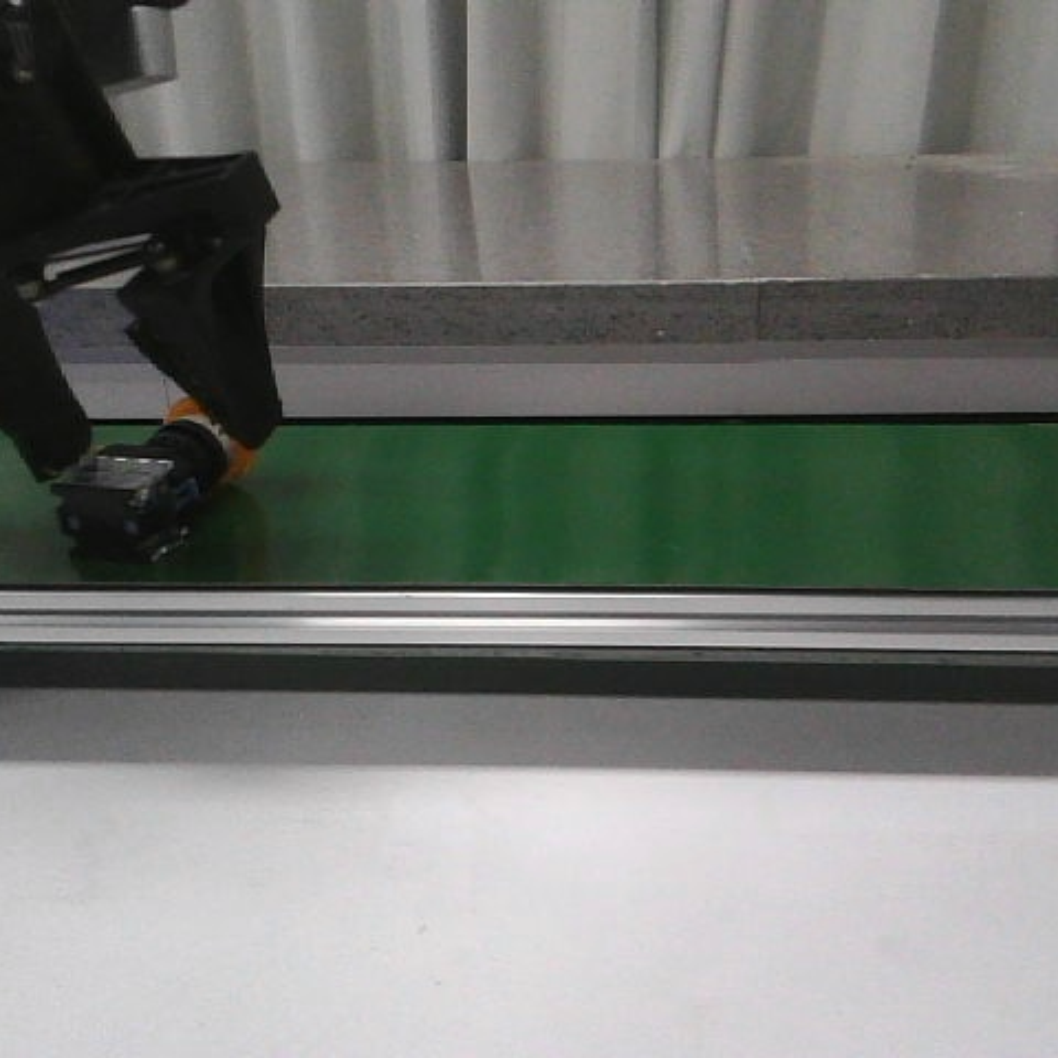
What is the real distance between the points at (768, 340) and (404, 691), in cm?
35.4
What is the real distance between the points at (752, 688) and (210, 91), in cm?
110.6
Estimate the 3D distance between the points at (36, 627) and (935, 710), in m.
0.323
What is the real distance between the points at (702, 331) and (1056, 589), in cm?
34.5
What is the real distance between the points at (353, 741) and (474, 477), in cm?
11.6
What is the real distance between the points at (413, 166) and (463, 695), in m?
0.986
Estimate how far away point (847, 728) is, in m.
0.394
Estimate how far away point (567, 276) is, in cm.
65.0
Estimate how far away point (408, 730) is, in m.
0.400
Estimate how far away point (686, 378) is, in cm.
68.5
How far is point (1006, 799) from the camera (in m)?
0.359
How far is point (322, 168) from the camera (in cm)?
124.5
